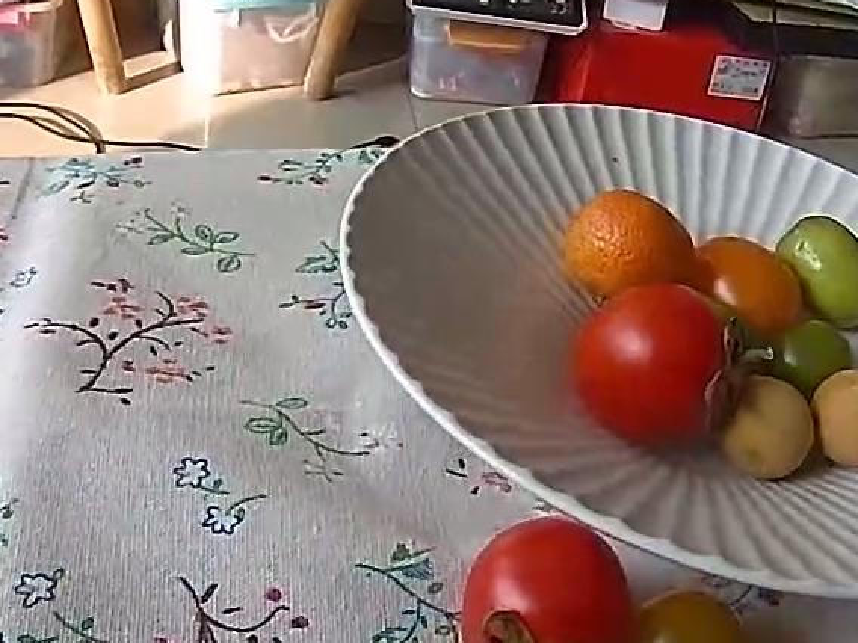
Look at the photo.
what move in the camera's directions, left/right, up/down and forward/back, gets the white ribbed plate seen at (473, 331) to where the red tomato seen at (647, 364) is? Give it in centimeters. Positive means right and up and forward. +3.9, -1.0, -2.1
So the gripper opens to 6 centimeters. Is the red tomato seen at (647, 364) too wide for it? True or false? false
